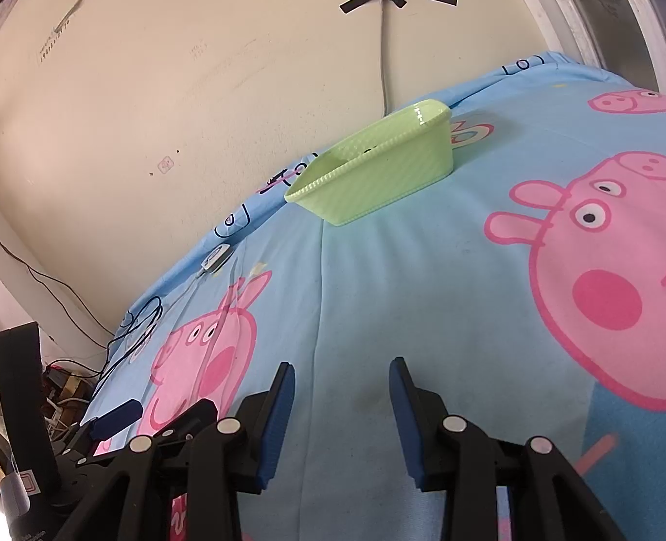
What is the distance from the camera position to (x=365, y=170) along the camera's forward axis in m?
0.23

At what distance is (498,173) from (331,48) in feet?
1.19

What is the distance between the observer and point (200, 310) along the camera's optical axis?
0.35 meters

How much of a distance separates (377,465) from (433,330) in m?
0.07

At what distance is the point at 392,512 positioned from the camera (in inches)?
3.04

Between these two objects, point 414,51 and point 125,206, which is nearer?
point 414,51

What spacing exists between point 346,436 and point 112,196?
0.65 meters

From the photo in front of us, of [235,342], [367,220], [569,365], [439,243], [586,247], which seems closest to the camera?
[569,365]

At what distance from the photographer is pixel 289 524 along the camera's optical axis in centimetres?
9.1

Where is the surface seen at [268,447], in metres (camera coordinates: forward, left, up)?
(0.073, 0.019, -0.050)

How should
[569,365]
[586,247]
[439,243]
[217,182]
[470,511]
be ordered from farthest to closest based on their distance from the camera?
[217,182], [439,243], [586,247], [569,365], [470,511]

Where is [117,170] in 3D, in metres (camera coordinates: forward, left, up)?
(0.462, 0.432, 0.211)

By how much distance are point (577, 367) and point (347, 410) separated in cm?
9.9

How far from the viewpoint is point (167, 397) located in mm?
237

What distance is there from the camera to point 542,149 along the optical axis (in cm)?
17.9

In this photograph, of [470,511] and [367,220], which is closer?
[470,511]

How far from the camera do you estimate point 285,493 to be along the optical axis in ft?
0.34

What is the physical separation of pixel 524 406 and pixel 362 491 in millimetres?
67

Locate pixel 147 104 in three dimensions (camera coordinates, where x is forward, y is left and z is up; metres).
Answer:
(0.403, 0.336, 0.310)

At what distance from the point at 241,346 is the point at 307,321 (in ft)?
0.22

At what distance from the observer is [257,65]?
39.1cm

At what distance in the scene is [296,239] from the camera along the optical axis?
12.79 inches

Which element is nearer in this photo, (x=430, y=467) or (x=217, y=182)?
(x=430, y=467)
